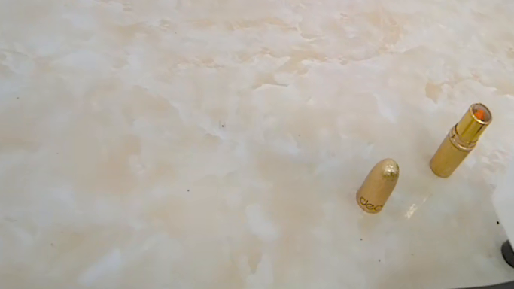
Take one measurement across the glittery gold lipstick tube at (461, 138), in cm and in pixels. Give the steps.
Physical size ~ 5.6 cm
Edges: (435, 174), (485, 107)
Size in the image = sqrt((485 - 435)**2 + (174 - 107)**2) = 84 px
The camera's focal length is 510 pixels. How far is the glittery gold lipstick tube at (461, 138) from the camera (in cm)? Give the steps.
Depth = focal length * physical size / size in the image = 510 * 5.6 / 84 = 34.0 cm
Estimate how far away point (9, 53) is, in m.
0.32
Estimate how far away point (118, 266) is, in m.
0.26
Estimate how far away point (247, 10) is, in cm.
40.3
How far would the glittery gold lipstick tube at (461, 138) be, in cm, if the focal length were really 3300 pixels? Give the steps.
Depth = focal length * physical size / size in the image = 3300 * 5.6 / 84 = 220.0 cm
